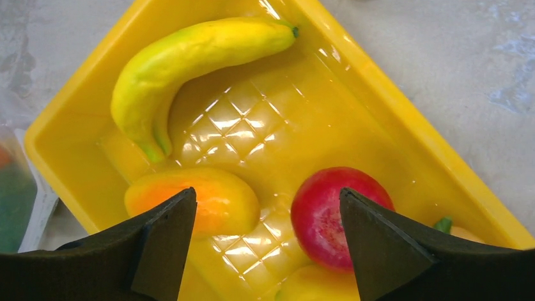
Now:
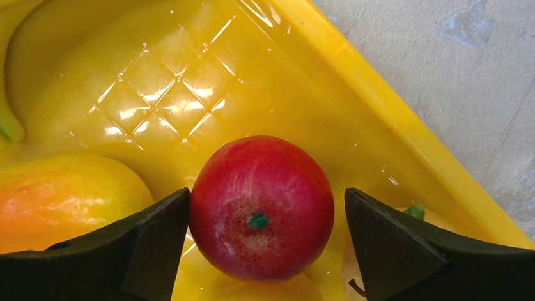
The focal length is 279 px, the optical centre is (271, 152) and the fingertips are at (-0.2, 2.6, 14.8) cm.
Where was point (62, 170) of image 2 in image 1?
[208, 178]
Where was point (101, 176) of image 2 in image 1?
[231, 184]
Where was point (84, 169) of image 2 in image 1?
[221, 179]
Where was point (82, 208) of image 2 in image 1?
[221, 204]
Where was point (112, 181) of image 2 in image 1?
[238, 189]
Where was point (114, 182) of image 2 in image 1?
[239, 189]
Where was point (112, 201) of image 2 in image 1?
[238, 202]
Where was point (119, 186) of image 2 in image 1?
[242, 193]
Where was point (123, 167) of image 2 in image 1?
[241, 180]
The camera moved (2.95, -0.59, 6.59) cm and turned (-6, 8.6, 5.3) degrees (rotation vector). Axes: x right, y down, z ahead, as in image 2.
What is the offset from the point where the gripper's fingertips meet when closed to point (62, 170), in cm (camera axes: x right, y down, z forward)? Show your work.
Match in image 1: (208, 178)
Lens distortion: small
Corrected for the turn = (208, 178) rotated by (6, -8.6, -5.3) degrees = (164, 157)
Parallax in x = 164 − 62 = 102 px
Pixels from centre = 164 − 271 = -107 px
Depth = (focal length × move right − pixels from centre × move ahead) ÷ parallax = (279 × 2.95 − (-107) × 6.59) ÷ 102 = (823.05 − (-705.13)) ÷ 102 = 1528.18 ÷ 102 = 15.0 cm
Right of the camera ≈ -11.4 cm
Down from the camera ≈ 1.0 cm
From the fingertips = (right, down, depth) − fingertips = (-11.4, 1.0, 15.0) − (-0.2, 2.6, 14.8) = (-11.2, -1.6, 0.2) cm
Would closing now pinch that exact spot? no
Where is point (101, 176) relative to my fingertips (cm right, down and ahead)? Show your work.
Match in image 1: (231, 184)
Lens distortion: small
Corrected for the turn = (231, 184) rotated by (6, -8.6, -5.3) degrees = (189, 161)
Parallax in x = 189 − 101 = 88 px
Pixels from centre = 189 − 271 = -82 px
Depth = (focal length × move right − pixels from centre × move ahead) ÷ parallax = (279 × 2.95 − (-82) × 6.59) ÷ 88 = (823.05 − (-540.38)) ÷ 88 = 1363.43 ÷ 88 = 15.5 cm
Right of the camera ≈ -9.6 cm
Down from the camera ≈ 1.3 cm
From the fingertips = (right, down, depth) − fingertips = (-9.6, 1.3, 15.5) − (-0.2, 2.6, 14.8) = (-9.4, -1.3, 0.7) cm
Would closing now pinch that exact spot? no
